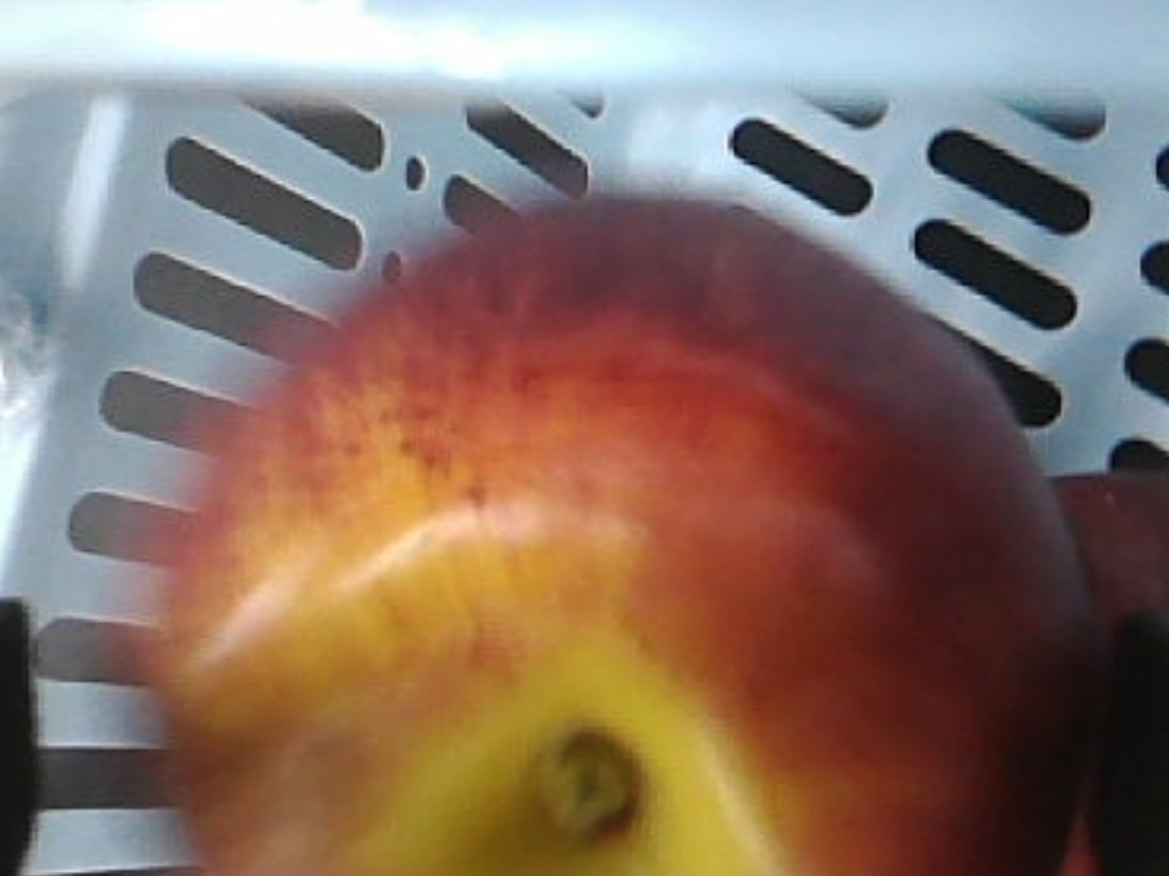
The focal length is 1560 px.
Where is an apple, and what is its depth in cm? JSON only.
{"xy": [627, 661], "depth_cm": 9.6}
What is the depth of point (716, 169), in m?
0.307
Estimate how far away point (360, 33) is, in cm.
7.7
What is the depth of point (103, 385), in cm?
20.7
